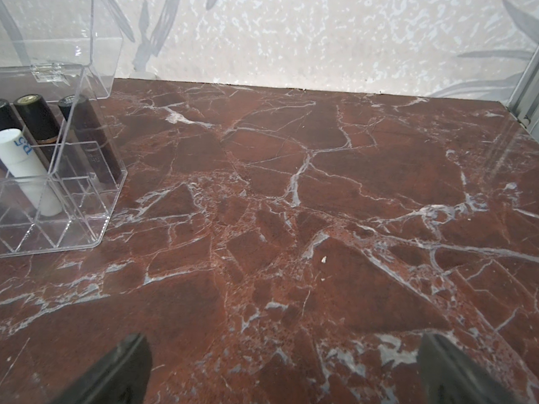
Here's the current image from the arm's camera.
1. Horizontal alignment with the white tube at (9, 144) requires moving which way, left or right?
left
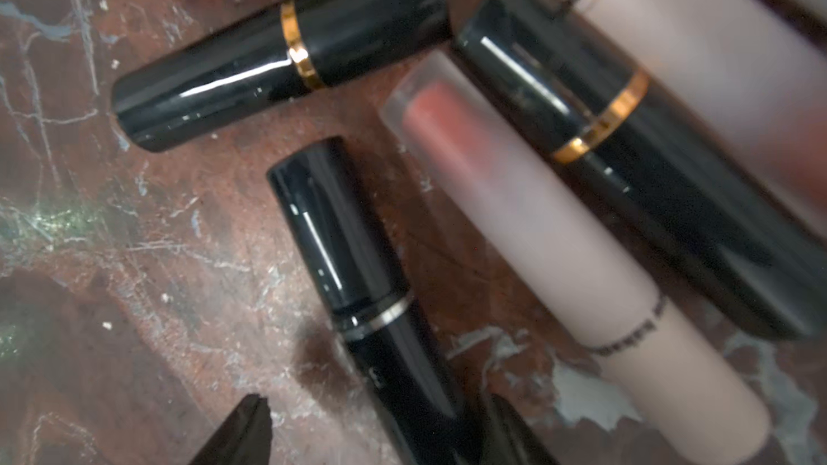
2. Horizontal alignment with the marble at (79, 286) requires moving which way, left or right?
left
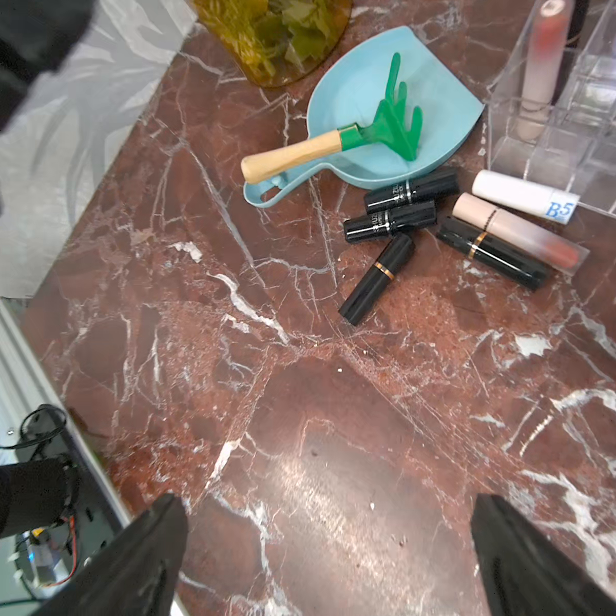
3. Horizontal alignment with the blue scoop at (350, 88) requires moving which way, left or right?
right
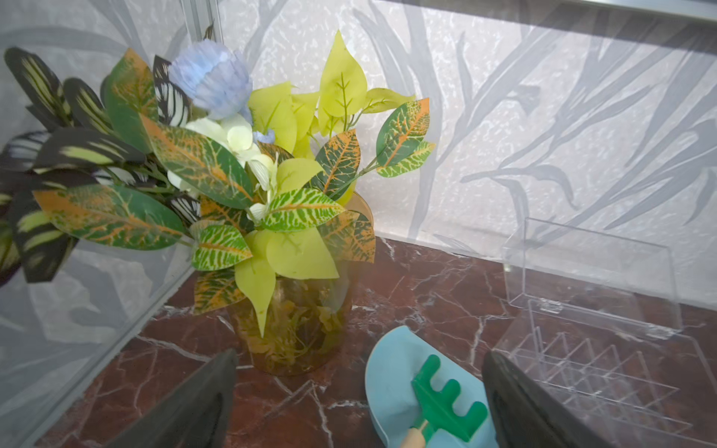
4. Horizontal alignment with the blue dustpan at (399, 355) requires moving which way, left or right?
right
